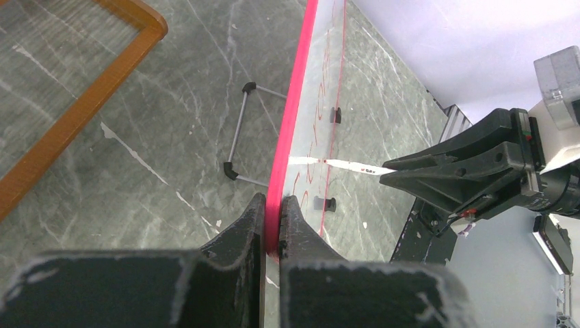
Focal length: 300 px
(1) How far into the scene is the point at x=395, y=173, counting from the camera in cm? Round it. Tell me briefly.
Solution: I'd say 30 cm.
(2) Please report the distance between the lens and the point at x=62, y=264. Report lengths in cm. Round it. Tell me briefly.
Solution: About 3 cm from the camera.
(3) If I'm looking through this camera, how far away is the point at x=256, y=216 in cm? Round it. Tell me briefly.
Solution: About 11 cm.
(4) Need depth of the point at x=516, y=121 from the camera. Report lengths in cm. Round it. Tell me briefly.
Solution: Looks like 24 cm.
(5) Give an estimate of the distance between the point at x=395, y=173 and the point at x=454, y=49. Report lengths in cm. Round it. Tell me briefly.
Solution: Around 55 cm.
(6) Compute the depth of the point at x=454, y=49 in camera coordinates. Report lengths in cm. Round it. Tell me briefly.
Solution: Roughly 68 cm.
